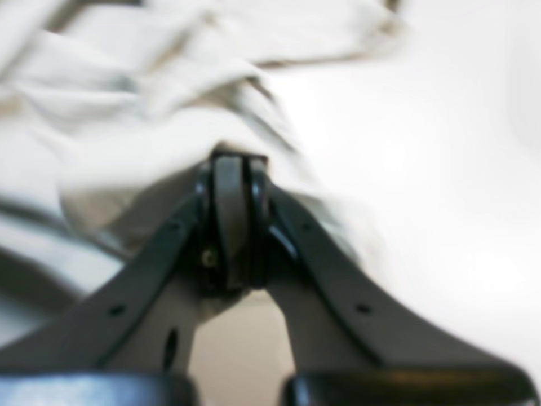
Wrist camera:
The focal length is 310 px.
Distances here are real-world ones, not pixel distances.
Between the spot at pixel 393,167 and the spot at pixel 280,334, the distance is 14.6 cm.
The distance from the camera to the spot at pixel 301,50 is 26.2 cm.
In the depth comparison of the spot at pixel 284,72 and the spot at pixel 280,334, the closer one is the spot at pixel 280,334.
